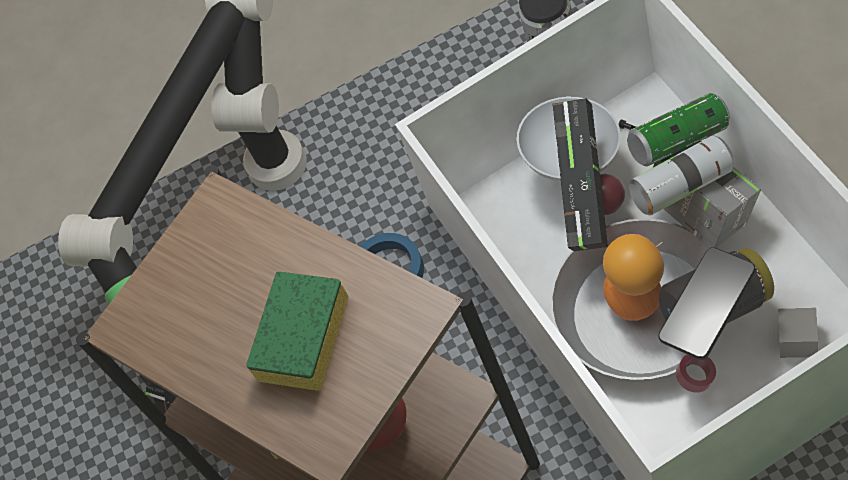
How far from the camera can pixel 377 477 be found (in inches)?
70.64

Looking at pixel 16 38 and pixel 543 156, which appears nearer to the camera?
pixel 543 156

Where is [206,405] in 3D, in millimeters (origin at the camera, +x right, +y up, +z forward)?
(-228, -174, 1620)

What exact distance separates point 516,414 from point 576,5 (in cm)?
77.1

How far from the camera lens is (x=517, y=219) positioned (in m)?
2.206

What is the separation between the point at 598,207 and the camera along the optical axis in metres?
2.023

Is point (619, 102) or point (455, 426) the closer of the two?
point (455, 426)

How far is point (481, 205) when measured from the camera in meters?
2.231

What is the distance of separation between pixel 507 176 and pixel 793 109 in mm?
951

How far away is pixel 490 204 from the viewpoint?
2228 mm

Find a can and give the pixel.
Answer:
(678,129)

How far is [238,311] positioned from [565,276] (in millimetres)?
591

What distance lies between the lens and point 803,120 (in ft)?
9.702

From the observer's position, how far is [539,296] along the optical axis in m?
2.139

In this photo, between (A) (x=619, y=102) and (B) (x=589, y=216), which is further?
(A) (x=619, y=102)

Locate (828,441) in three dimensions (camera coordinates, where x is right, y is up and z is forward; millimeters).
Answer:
(512, -255, 1954)

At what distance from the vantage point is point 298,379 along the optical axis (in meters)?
1.582

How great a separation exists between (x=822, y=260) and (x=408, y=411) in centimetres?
63.1
